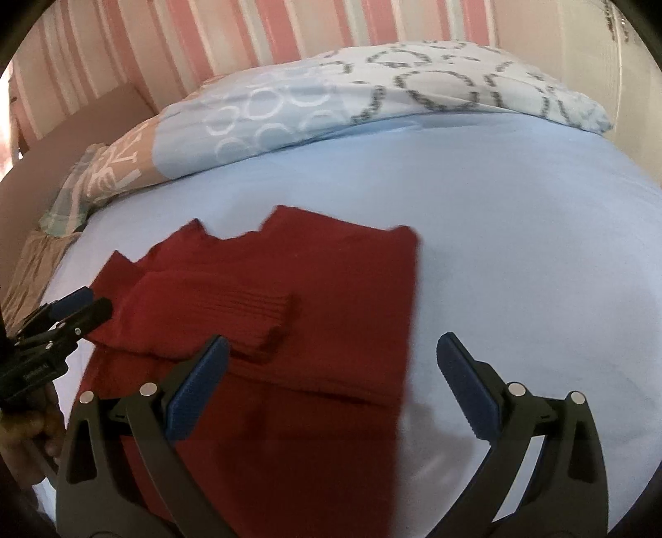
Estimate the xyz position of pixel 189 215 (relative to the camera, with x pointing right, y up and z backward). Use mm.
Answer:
(-254, 89, -402)

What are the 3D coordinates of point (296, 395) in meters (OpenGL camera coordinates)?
(-0.026, -0.094, -0.168)

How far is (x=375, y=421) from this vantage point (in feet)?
0.476

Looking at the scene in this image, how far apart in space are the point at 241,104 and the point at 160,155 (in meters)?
0.255

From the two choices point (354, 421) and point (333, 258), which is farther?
point (333, 258)

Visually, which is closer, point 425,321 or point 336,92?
point 425,321

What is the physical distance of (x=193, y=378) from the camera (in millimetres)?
74

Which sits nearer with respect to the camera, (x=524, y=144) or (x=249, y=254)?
(x=249, y=254)

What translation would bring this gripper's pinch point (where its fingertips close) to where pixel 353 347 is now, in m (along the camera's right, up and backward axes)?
(0.015, -0.022, -0.046)

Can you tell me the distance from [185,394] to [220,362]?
30mm

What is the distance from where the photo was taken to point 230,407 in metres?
0.169

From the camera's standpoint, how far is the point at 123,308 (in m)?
0.243

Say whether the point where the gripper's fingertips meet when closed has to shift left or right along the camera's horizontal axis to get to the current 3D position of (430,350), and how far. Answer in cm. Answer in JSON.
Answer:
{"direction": "right", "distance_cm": 7.3}

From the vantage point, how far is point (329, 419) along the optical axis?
0.499 feet

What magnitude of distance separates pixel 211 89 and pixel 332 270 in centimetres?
70.8

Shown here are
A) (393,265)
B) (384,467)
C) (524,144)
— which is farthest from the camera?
(524,144)

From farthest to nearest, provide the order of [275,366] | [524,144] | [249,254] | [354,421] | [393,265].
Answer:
[524,144], [249,254], [393,265], [275,366], [354,421]

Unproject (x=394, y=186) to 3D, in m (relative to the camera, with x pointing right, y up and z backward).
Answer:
(0.082, 0.101, -0.311)

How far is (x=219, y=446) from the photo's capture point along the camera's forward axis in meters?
0.147

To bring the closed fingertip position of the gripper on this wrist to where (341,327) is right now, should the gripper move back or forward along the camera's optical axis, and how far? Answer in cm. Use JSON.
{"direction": "forward", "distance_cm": 6.2}

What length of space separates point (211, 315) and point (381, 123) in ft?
1.401

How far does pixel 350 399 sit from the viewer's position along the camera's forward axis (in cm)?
15.8

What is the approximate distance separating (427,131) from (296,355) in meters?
0.428

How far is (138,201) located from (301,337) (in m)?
0.686

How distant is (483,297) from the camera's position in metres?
0.189

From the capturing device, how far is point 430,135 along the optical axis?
1.276 ft

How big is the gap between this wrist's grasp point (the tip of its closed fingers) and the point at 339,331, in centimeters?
6.1
